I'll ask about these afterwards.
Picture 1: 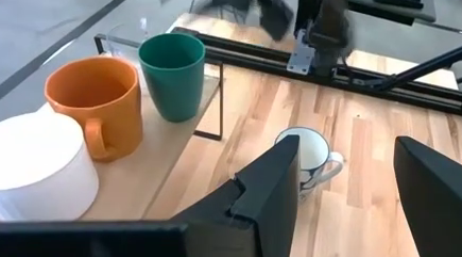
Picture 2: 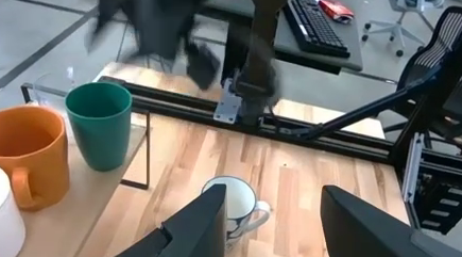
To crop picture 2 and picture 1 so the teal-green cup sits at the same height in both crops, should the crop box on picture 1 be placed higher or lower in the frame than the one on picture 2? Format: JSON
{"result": "higher"}
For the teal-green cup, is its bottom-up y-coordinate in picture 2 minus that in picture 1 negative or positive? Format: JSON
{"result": "negative"}
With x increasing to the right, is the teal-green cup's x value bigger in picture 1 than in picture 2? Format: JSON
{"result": "yes"}
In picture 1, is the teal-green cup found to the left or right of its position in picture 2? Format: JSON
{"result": "right"}
